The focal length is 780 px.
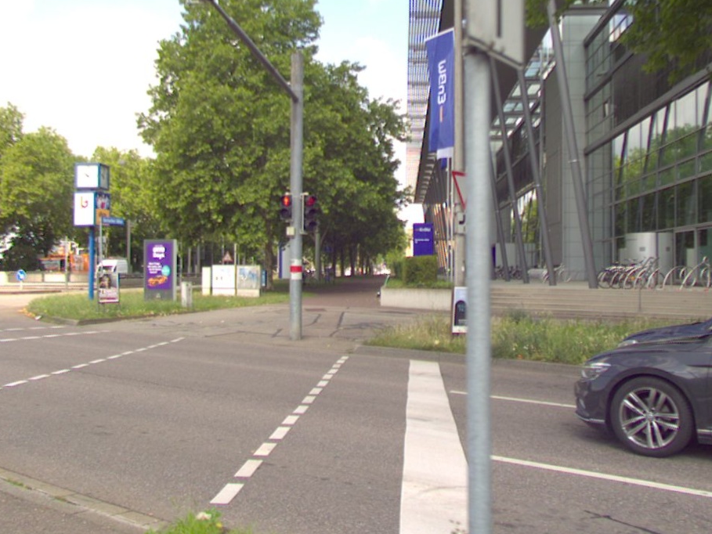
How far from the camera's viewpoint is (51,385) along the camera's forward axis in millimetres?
3743

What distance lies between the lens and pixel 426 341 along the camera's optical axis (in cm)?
1724

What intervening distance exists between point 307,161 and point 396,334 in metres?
19.6

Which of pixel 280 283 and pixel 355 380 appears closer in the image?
pixel 355 380

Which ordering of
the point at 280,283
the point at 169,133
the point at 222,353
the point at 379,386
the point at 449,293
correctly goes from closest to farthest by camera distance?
the point at 379,386
the point at 222,353
the point at 449,293
the point at 280,283
the point at 169,133

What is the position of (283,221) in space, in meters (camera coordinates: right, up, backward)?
(-3.55, 2.17, -38.31)

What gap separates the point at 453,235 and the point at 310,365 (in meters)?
25.0

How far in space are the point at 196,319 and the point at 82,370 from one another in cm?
1034

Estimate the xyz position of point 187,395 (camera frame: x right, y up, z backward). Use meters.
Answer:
(-2.19, -1.63, -10.18)

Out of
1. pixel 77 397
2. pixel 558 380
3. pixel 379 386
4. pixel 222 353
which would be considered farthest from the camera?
pixel 222 353

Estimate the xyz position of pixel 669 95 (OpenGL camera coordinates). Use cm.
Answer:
(1604, 855, -4000)

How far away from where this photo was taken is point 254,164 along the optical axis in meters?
38.8

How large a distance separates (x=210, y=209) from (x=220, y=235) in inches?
217

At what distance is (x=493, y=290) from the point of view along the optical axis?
26.1 meters

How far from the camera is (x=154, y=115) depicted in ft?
139

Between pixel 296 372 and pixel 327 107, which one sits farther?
pixel 327 107

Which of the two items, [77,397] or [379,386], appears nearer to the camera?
[77,397]

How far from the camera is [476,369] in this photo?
43.7 feet

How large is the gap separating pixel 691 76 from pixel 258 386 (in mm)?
32915

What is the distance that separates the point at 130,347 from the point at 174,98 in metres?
27.0

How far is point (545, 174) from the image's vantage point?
1355 cm

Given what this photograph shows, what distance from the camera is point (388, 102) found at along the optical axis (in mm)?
44926

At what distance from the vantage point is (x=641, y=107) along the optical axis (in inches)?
1773
